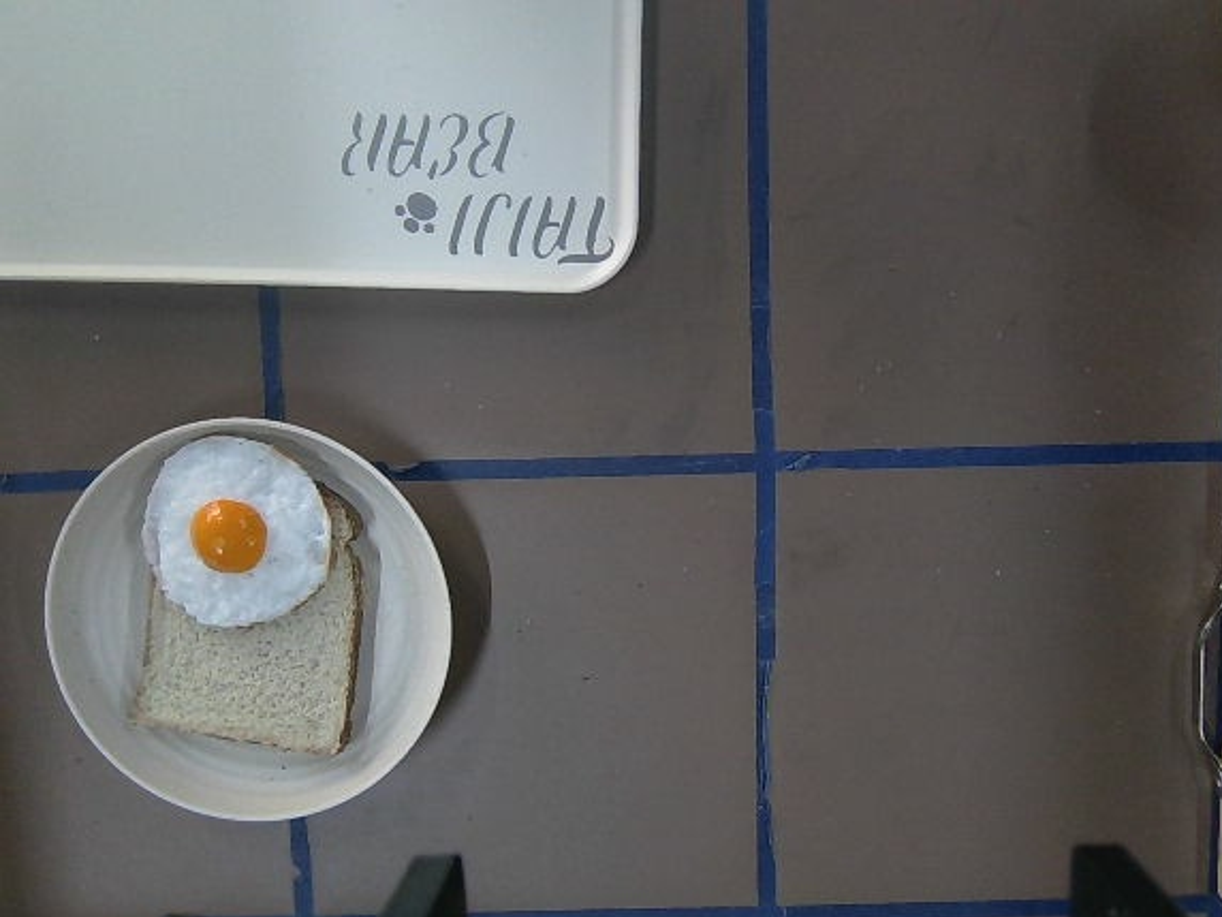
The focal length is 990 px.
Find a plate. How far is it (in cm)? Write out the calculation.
Location: (97, 571)
Edges: (45, 619), (449, 619)
Size in pixels = 449 - 45 = 404 px
Real size ≈ 19.6 cm
Distance from the camera = focal length · real size / size in pixels = 990 · 19.6 / 404 = 48.0 cm
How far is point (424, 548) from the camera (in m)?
0.480
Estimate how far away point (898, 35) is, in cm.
47.7
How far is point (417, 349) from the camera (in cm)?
49.3
